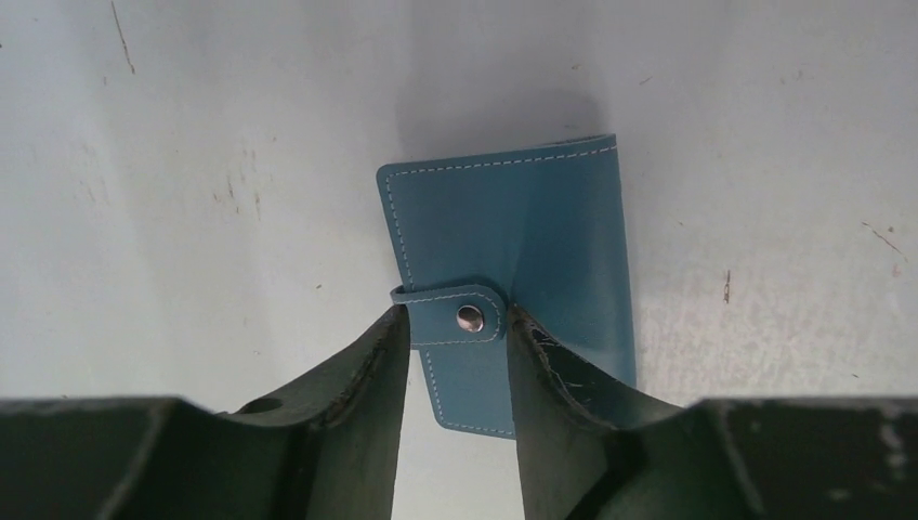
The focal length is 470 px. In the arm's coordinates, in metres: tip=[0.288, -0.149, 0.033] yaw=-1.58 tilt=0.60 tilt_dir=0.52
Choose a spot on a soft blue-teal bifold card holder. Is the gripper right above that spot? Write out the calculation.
Soft blue-teal bifold card holder: pixel (505, 219)
Where the gripper would land: (457, 315)
Error right in the picture ≈ 0.015 m
Error up in the picture ≈ 0.033 m
Picture right, in the arm's axes = (cos(yaw), sin(yaw)) = (cos(-1.58), sin(-1.58)) = (-0.009, -1.000)
Picture up, in the arm's axes = (-sin(yaw), cos(yaw)) = (1.000, -0.009)
Move = error right × picture right + error up × picture up = 0.015 × (-0.009, -1.000) + 0.033 × (1.000, -0.009) = (0.033, -0.015) m
Target = tip + move = (0.288, -0.149) + (0.033, -0.015) = (0.321, -0.164) m
Distance to move = √(0.033² + (-0.015)²) = 0.036 m
Lined up (within 0.02 m)? 0.036 ≥ 0.02, so no
